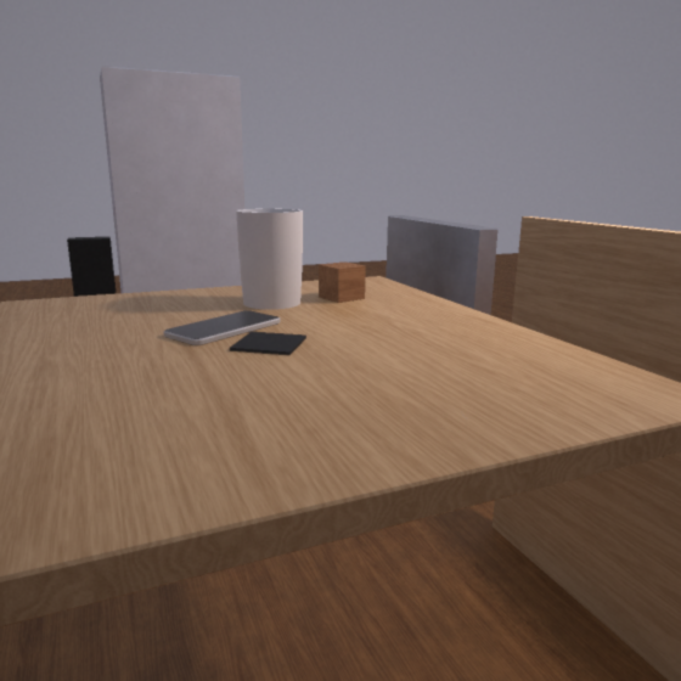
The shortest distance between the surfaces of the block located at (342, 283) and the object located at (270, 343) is 206 millimetres.
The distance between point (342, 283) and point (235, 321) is 214 millimetres.
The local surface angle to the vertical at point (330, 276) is 0 deg.
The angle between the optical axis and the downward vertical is 74 deg.
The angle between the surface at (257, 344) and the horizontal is 2 deg.
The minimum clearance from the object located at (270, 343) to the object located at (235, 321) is 9 millimetres.
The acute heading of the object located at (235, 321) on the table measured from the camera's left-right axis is 52 deg.
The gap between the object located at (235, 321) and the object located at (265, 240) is 43 millimetres.
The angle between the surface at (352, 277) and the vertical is 0 deg.
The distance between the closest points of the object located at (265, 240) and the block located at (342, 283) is 38 millimetres.
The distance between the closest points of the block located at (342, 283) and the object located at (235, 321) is 148 millimetres.
